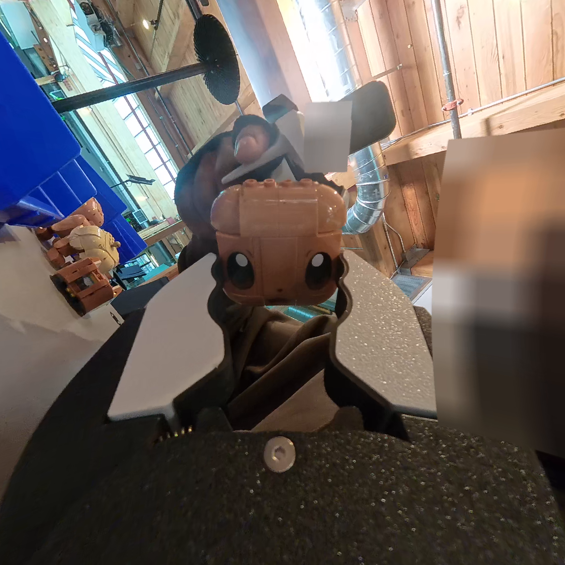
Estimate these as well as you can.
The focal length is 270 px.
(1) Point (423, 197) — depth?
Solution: 2.65 m
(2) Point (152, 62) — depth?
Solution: 4.72 m
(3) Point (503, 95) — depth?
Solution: 1.79 m
